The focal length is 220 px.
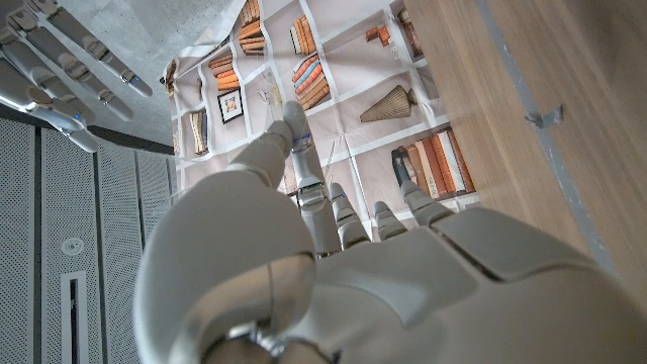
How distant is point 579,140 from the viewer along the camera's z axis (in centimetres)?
18.2

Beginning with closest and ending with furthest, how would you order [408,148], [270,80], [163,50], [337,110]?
[408,148] → [337,110] → [270,80] → [163,50]

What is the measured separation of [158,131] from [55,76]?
4.836ft

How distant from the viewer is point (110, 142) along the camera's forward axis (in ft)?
4.278

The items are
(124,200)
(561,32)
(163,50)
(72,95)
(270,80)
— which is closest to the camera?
(561,32)

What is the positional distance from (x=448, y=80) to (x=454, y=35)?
0.094m

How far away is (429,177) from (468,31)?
27.1 cm

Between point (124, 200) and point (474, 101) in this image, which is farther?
point (124, 200)

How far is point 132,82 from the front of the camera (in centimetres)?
26.9

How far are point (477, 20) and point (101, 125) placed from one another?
1736mm

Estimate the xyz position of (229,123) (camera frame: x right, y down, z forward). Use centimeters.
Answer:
(-30.3, -20.2, 77.2)

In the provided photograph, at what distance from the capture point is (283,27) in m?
0.728

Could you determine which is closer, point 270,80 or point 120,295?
point 270,80

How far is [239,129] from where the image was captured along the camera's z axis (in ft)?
2.458

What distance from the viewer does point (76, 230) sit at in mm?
1049

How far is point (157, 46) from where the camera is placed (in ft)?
3.059

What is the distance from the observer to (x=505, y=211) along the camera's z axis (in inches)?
13.98

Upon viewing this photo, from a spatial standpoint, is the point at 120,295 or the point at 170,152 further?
the point at 170,152

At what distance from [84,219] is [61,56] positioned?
1.262m

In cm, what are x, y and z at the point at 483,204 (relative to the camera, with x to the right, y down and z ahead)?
(32.6, 3.0, 44.4)

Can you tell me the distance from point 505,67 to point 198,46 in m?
0.960

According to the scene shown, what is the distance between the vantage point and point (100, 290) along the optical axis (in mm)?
1042

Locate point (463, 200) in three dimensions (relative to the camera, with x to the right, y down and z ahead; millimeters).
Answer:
(305, 25, 473)
